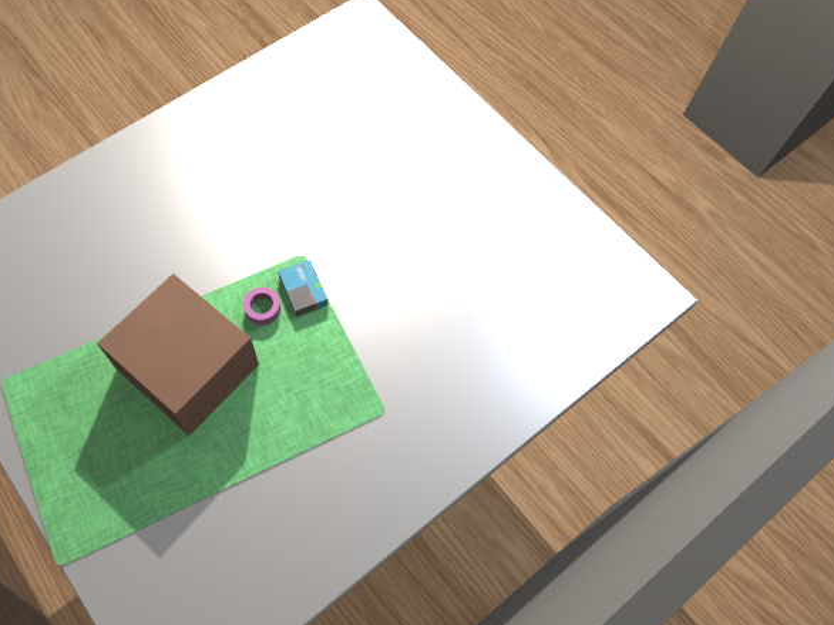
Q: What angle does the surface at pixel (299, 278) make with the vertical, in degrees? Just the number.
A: 90
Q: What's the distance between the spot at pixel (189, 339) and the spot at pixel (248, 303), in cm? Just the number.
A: 12.7
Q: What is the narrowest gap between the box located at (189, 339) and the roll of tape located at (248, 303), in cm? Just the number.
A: 3.9
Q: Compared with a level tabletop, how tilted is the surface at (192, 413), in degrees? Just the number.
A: 90
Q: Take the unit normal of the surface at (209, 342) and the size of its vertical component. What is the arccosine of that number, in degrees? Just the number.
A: 0
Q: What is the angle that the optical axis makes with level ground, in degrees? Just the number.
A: 65
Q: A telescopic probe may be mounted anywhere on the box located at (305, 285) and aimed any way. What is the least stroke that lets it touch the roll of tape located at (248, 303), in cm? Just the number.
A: 1.3
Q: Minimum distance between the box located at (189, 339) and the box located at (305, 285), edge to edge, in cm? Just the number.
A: 8.5
